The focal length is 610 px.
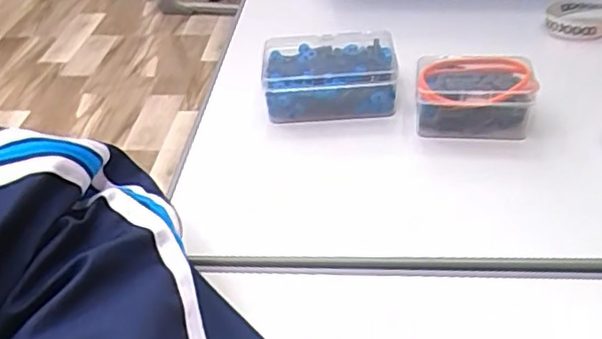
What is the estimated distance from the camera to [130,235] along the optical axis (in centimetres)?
25.8

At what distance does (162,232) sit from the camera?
0.261 metres

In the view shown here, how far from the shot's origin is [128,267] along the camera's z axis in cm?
24.5

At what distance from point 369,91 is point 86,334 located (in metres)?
0.253

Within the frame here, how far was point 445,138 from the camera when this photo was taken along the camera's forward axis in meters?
0.401

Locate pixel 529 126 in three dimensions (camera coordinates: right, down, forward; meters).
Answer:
(0.148, -0.028, 0.392)

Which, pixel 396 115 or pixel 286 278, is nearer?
pixel 286 278

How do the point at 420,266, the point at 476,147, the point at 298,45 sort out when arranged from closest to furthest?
1. the point at 420,266
2. the point at 476,147
3. the point at 298,45

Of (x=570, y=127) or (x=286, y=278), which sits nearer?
(x=286, y=278)

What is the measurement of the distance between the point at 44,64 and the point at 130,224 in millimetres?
1693

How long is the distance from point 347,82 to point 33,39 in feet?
6.122

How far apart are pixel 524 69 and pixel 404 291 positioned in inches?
6.70

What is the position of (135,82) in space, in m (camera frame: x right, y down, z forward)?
(-0.457, -0.241, 1.675)

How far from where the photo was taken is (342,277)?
31.6 centimetres

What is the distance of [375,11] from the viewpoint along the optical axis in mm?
571

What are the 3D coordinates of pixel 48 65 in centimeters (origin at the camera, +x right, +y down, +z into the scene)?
(-73.9, -30.5, 177.5)

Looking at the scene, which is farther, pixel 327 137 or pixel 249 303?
pixel 327 137

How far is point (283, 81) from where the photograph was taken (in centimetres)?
40.4

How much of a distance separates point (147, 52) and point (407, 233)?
58.30 inches

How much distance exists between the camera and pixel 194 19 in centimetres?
201.2

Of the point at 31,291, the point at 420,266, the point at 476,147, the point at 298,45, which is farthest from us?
the point at 298,45

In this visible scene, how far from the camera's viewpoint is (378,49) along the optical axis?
1.443ft
